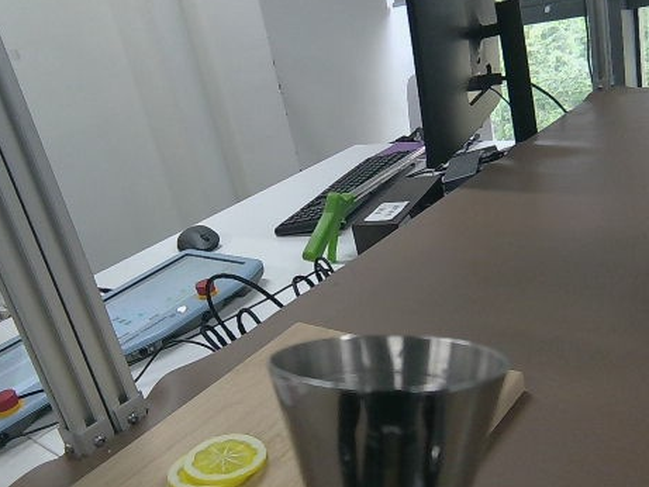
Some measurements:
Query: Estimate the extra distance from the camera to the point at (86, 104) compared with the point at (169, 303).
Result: 158.3 centimeters
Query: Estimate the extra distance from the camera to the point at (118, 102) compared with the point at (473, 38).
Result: 154.5 centimeters
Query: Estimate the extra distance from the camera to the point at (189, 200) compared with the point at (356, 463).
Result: 272.2 centimeters
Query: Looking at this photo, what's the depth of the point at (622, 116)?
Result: 114.7 centimeters
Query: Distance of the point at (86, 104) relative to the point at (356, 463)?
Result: 269.7 centimeters
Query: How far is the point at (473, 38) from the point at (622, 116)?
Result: 29.6 centimeters
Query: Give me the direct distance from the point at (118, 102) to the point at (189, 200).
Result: 48.8 centimeters
